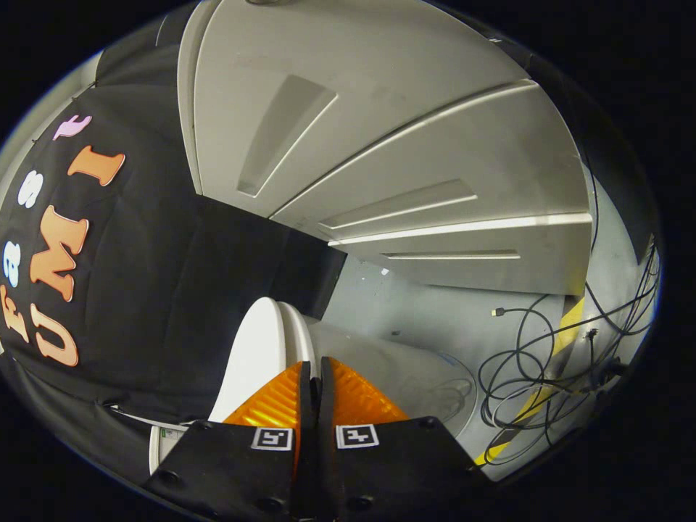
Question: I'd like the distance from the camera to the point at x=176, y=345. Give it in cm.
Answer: That's 75.1 cm.

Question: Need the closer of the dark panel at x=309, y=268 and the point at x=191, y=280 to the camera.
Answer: The point at x=191, y=280 is closer to the camera.

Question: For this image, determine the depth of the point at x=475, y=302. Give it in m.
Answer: Around 0.444 m.

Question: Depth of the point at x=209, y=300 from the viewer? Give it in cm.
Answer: About 83.1 cm.

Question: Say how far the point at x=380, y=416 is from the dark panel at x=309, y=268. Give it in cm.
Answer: Around 99.5 cm, point to point.

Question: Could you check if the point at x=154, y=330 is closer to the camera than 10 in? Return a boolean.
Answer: False

